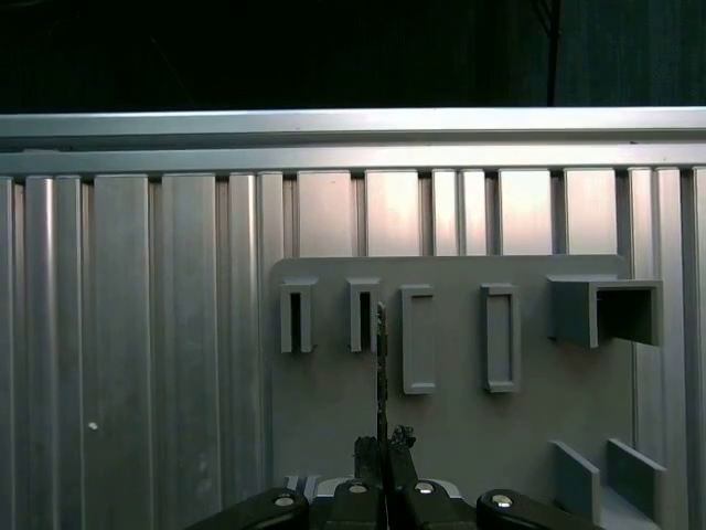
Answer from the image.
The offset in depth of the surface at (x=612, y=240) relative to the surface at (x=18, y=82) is -820 mm.
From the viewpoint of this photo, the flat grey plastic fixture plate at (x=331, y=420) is 250 mm away.
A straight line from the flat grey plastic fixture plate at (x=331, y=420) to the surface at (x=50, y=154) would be 225 mm long.
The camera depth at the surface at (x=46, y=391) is 251 mm.
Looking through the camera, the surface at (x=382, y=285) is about 249 mm away.
